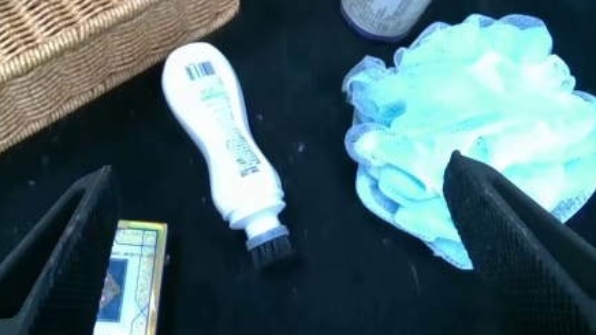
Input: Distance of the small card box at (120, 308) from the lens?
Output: Roughly 0.228 meters
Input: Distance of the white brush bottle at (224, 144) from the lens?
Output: Roughly 0.264 meters
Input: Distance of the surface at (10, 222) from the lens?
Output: Roughly 0.247 meters
